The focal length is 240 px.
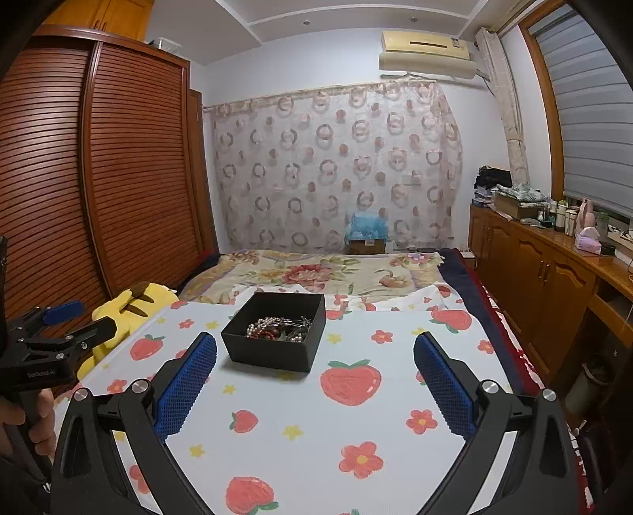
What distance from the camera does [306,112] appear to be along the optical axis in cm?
186.2

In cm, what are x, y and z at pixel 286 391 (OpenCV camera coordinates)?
(-3.8, 16.2, 28.6)

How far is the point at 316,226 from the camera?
88.15 inches

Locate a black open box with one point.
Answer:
[275,337]

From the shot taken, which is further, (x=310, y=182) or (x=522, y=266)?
(x=310, y=182)

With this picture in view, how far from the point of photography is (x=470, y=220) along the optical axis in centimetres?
191.5

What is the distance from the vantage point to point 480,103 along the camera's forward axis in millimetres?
1466

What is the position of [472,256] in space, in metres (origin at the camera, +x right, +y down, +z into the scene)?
(1.426, -0.102, 1.888)

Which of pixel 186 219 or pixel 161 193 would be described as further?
pixel 186 219

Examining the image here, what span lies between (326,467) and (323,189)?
2122 mm

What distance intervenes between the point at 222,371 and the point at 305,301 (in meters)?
0.181

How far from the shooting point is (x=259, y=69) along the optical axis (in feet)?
5.766

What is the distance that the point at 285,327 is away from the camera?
0.379 m

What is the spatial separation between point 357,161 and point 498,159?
1373 millimetres

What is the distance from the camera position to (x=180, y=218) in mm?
1217

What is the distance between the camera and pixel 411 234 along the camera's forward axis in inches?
81.50

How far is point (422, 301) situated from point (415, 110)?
1.741m

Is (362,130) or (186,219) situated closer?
(186,219)
